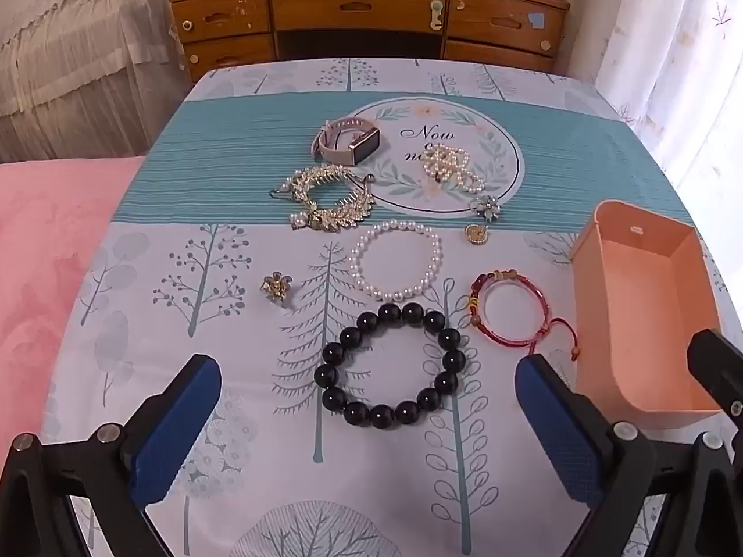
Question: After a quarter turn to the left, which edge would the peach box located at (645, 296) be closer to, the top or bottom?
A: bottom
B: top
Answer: B: top

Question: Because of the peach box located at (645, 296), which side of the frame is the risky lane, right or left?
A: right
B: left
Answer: A: right

